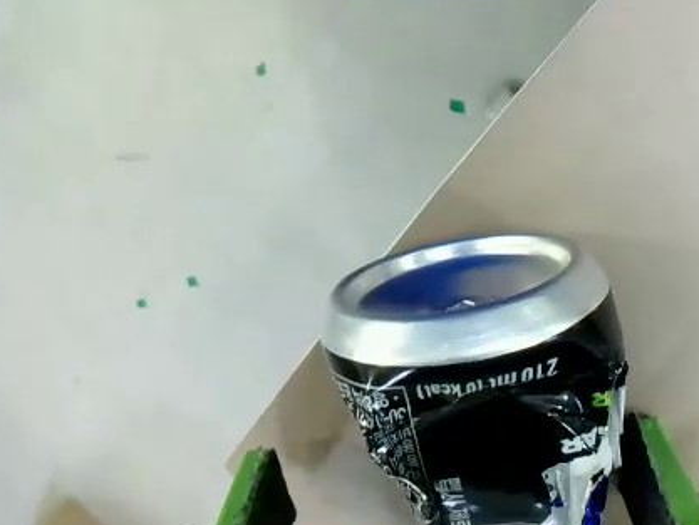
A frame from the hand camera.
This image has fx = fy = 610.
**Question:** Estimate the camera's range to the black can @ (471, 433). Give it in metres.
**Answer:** Roughly 0.090 metres

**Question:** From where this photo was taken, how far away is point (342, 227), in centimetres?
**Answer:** Roughly 105.6 centimetres

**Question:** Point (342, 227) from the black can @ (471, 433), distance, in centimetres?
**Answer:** Roughly 97.0 centimetres

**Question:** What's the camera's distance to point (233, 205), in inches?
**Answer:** Roughly 43.2 inches

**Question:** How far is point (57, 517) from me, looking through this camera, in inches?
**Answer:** Roughly 54.5 inches

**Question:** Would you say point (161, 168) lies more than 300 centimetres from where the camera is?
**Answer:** No

